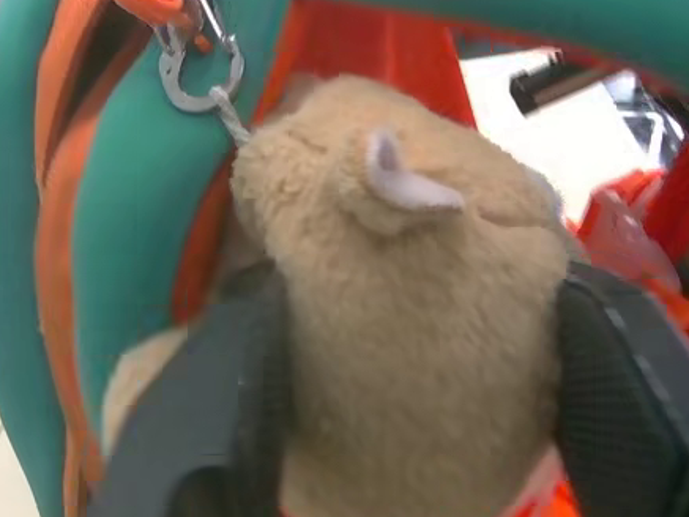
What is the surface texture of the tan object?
Soft and fuzzy
I want to know how far the point at (327,161) is from the camera. Give it in centimeters. Digits only.
8.8
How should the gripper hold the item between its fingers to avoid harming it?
Gently, around its body
Find out if the point at (166,293) is farther than 13 centimetres from the camera
Answer yes or no.
no
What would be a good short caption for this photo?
Gripper grasping a tan plush toy
Find the depth of the tan plush animal near (409,325). Give it in centimeters. Digits only.
8.3
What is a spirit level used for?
It is used to check whether a surface is perfectly horizontal or vertical.
